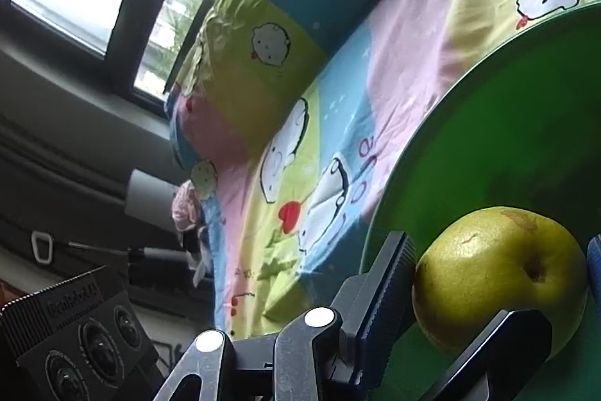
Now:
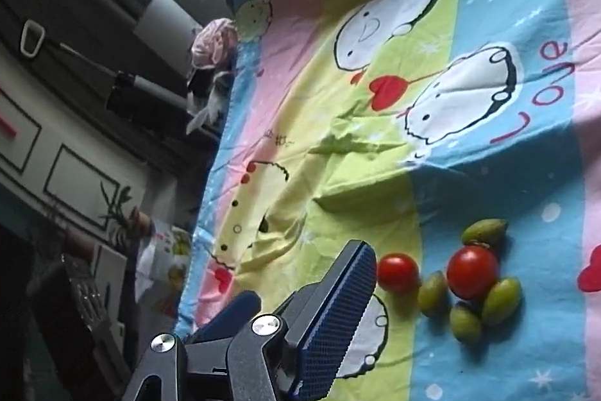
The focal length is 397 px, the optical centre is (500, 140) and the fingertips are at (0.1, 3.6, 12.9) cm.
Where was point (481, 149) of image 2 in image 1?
[324, 252]
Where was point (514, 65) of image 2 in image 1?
[345, 170]
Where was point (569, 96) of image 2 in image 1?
[368, 189]
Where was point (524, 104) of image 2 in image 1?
[346, 205]
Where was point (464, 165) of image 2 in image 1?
[319, 267]
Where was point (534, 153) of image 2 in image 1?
[350, 247]
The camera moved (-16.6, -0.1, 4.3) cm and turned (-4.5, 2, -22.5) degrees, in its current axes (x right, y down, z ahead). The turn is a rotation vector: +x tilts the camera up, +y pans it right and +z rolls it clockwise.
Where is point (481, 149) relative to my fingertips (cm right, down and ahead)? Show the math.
Same point in image 1: (324, 252)
Lens distortion: too large to triangulate
Depth by eye ≈ 25.5 cm
Right of the camera = (x - centre x) × depth / focal length = (481 - 500) × 25.5 / 397 = -1.2 cm
Down from the camera = (y - centre y) × depth / focal length = (149 - 140) × 25.5 / 397 = 0.6 cm
From the fingertips = (right, down, depth) - fingertips = (-1.2, 0.6, 25.5) - (0.1, 3.6, 12.9) = (-1.3, -3.0, 12.6) cm
Is that point where the fingertips would close? no
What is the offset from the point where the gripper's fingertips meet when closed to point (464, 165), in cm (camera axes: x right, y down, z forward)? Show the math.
Same point in image 1: (319, 267)
Lens distortion: too large to triangulate
Depth by eye ≈ 25.6 cm
Right of the camera = (x - centre x) × depth / focal length = (464 - 500) × 25.6 / 397 = -2.3 cm
Down from the camera = (y - centre y) × depth / focal length = (165 - 140) × 25.6 / 397 = 1.6 cm
From the fingertips = (right, down, depth) - fingertips = (-2.3, 1.6, 25.6) - (0.1, 3.6, 12.9) = (-2.4, -2.0, 12.7) cm
Is that point where the fingertips would close? no
